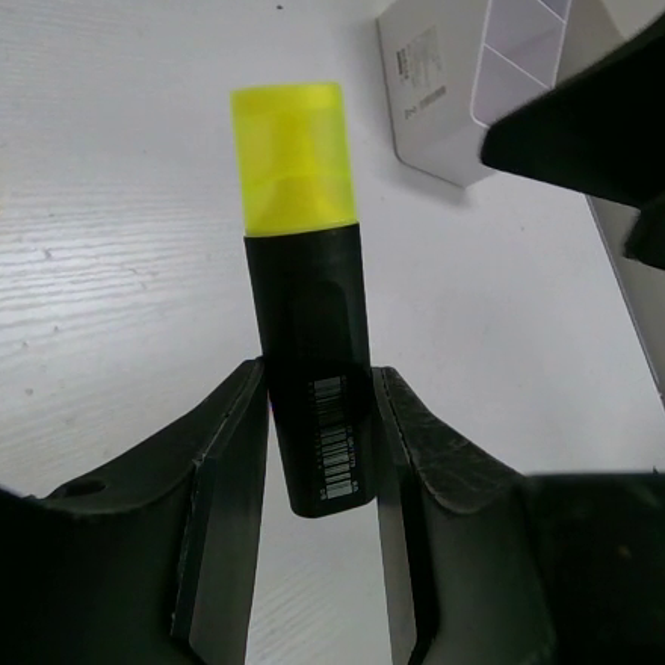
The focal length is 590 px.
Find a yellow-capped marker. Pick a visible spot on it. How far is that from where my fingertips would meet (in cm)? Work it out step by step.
Where the fingertips would meet: at (319, 375), depth: about 14.9 cm
Yellow-capped marker: at (295, 167), depth: about 13.0 cm
Forward = object depth - fingertip depth = 13.0 - 14.9 = -1.9 cm
Right of the fingertips: about -0.5 cm
Down from the fingertips: about -4.8 cm
Total distance = sqrt(forward^2 + right^2 + down^2) = sqrt((-1.9)^2 + (-0.5)^2 + (-4.8)^2) = 5.2 cm
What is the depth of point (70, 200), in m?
0.27
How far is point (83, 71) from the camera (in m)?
0.30
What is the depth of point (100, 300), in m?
0.27
